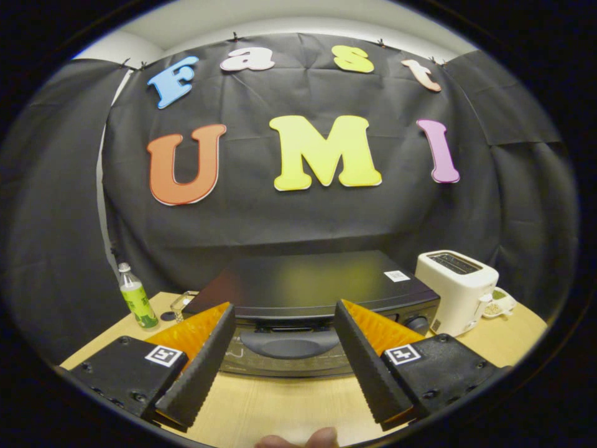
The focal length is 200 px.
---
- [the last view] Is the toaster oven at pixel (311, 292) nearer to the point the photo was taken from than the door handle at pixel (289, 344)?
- nope
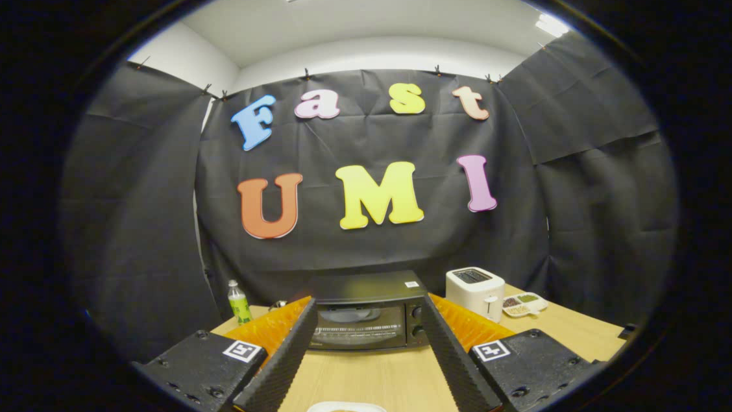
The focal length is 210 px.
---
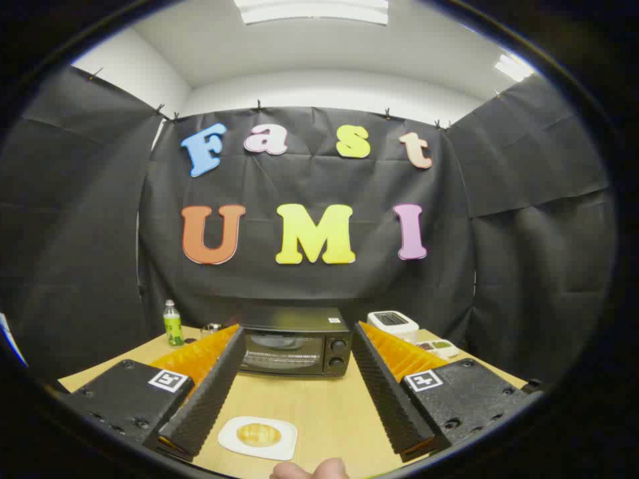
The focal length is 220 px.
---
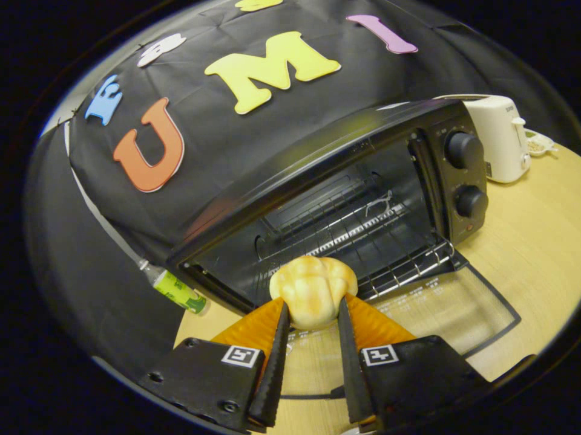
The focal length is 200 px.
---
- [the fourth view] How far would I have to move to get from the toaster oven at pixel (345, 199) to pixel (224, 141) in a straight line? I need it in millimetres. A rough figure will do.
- Around 382 millimeters.
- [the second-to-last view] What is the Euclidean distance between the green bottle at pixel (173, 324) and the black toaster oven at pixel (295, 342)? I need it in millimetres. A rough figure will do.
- Estimated: 436 millimeters.
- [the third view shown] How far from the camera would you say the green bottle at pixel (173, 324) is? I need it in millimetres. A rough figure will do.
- 552 millimeters.
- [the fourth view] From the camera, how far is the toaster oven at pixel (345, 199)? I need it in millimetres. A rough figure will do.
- 373 millimeters or so.
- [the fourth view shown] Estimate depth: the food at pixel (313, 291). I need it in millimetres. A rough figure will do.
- Roughly 119 millimeters.
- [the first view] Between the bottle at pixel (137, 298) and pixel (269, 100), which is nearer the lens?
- Should be the bottle at pixel (137, 298).
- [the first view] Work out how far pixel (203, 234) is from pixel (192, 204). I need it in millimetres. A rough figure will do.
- Somewhere around 118 millimeters.
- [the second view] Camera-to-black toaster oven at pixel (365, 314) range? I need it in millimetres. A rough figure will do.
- The camera is 377 millimeters from the black toaster oven at pixel (365, 314).
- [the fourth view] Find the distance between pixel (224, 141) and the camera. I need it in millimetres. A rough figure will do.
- I'd say 500 millimeters.
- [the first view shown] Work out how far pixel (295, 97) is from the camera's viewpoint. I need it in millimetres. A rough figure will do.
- It's 613 millimeters away.
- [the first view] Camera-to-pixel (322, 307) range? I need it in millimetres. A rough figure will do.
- 211 millimeters or so.
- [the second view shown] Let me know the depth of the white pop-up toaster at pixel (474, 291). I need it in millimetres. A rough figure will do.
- 428 millimeters.
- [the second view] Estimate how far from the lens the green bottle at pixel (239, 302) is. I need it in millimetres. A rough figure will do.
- That's 508 millimeters.
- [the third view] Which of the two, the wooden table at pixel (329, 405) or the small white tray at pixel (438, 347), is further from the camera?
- The small white tray is the more distant one.
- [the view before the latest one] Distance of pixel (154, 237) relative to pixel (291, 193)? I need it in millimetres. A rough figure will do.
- It's about 723 millimeters.
